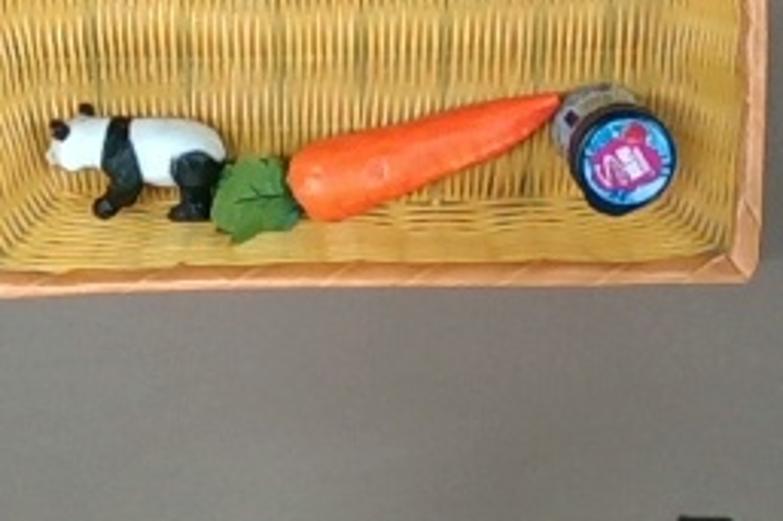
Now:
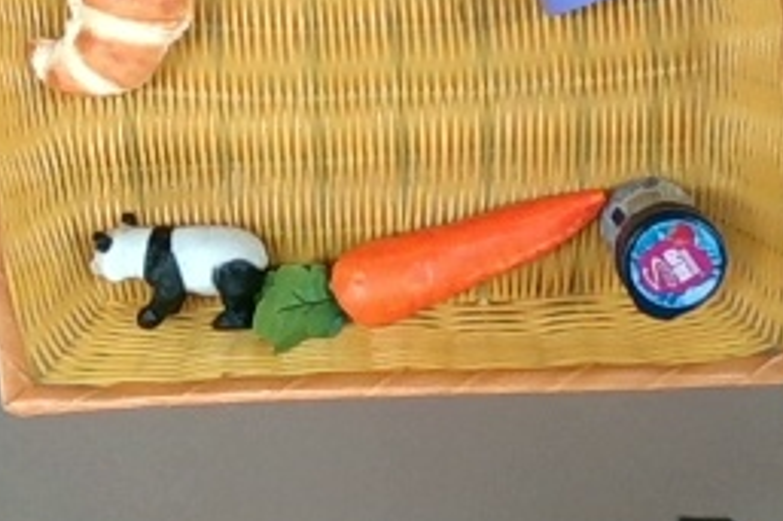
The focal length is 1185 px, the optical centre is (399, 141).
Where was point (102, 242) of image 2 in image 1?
[59, 130]
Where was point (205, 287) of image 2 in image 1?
[162, 179]
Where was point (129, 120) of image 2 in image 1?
[89, 10]
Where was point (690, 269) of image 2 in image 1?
[641, 167]
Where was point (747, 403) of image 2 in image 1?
[686, 305]
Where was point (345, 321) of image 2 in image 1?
[301, 215]
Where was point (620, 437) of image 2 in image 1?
[562, 335]
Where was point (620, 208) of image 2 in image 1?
[573, 111]
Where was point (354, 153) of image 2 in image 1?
[314, 51]
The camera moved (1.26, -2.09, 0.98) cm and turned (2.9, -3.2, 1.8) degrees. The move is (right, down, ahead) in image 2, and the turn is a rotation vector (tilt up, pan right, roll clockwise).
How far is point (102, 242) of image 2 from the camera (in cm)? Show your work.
Same point in image 1: (59, 130)
Lens distortion: small
Corrected for the turn = (59, 130) rotated by (-2.9, 3.2, -1.8) degrees = (130, 199)
Shift in y = 199 − 242 = -43 px
Pixels from centre = 199 − 141 = 58 px
Depth = (focal length × move down − pixels from centre × move ahead) / shift = (1185 × (-2.09) − 58 × 0.98) / (-43) = (-2476.65 − 56.84) / (-43) = -2533.49 / (-43) = 58.9 cm
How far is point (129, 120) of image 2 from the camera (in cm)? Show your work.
Same point in image 1: (89, 10)
Lens distortion: small
Corrected for the turn = (89, 10) rotated by (-2.9, 3.2, -1.8) degrees = (157, 80)
Shift in y = 80 − 120 = -40 px
Pixels from centre = 80 − 141 = -61 px
Depth = (focal length × move down − pixels from centre × move ahead) / shift = (1185 × (-2.09) − (-61) × 0.98) / (-40) = (-2476.65 − (-59.78)) / (-40) = -2416.87 / (-40) = 60.4 cm
